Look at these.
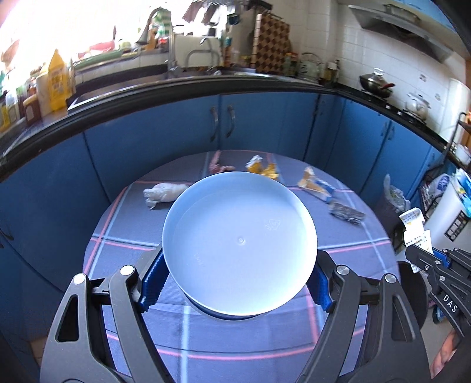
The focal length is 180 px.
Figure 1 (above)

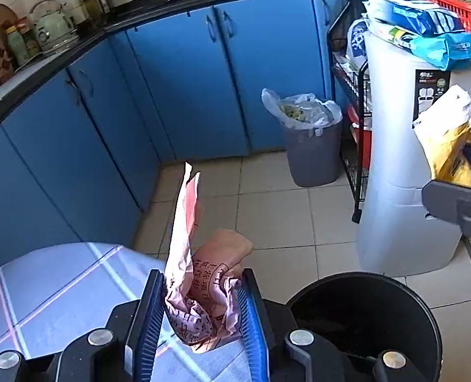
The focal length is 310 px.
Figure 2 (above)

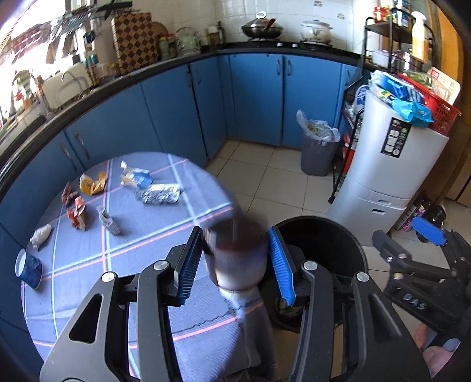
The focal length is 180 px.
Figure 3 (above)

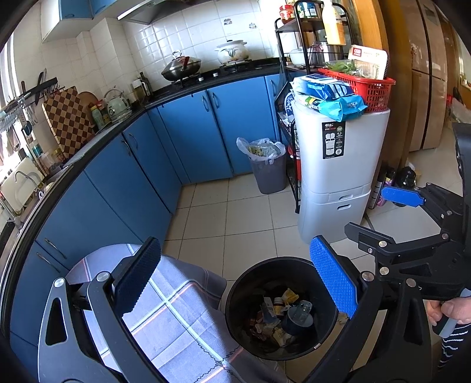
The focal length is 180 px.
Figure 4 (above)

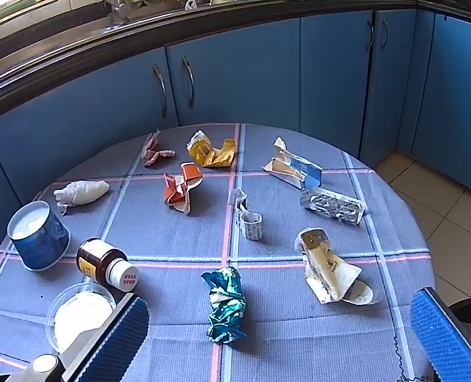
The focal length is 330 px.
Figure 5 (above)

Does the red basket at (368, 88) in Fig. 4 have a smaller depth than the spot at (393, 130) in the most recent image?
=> yes
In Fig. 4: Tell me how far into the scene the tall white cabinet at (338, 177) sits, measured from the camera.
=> about 59.8cm
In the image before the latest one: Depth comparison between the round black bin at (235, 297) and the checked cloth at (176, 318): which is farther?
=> the round black bin
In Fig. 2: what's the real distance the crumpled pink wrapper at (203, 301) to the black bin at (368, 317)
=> about 41.6cm
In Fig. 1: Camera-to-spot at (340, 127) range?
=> about 117.2cm
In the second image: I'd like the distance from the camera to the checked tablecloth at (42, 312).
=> about 32.8cm
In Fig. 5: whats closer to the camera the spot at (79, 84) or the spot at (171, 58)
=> the spot at (79, 84)
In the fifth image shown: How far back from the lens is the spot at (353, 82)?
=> about 101.4cm
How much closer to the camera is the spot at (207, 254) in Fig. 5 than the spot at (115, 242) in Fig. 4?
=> 33.3cm
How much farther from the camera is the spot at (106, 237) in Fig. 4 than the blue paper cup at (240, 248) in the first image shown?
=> 56.8cm
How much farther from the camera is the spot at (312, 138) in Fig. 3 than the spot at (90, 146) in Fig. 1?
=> 68.1cm
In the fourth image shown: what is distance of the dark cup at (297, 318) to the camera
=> about 38.7cm
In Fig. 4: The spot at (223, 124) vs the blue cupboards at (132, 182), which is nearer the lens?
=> the blue cupboards at (132, 182)
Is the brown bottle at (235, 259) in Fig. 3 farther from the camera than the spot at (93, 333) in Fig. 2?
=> yes
